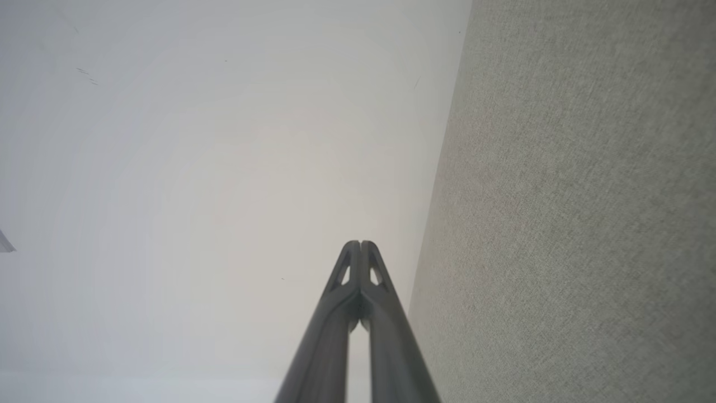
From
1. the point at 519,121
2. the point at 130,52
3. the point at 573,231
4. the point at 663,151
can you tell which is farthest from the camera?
the point at 130,52

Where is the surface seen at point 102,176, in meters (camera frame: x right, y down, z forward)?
(-0.465, -0.046, 0.490)

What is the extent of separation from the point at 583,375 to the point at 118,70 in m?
0.67

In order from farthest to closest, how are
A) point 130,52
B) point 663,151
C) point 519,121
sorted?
point 130,52 > point 519,121 > point 663,151

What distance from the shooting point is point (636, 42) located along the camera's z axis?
0.12 meters

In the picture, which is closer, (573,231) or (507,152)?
(573,231)

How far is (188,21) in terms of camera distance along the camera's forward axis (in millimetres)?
419

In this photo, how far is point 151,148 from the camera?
482mm

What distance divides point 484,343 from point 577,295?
0.432 ft

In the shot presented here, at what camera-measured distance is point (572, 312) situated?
15.4 cm

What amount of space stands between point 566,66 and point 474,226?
15.7 centimetres

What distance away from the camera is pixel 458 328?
313mm

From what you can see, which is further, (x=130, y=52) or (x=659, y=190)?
(x=130, y=52)

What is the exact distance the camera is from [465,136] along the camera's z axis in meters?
0.30

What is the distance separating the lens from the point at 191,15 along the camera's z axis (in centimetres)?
41.6

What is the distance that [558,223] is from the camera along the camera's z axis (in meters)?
0.16

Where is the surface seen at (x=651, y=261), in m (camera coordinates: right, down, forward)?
(0.128, 0.026, 0.112)

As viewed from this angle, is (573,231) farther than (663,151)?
Yes

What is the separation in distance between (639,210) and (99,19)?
665mm

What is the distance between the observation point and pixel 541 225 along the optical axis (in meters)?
0.18

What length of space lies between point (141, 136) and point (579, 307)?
620 millimetres

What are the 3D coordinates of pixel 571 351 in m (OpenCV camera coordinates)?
(0.126, 0.088, 0.155)

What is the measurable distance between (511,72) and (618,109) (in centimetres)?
10.4
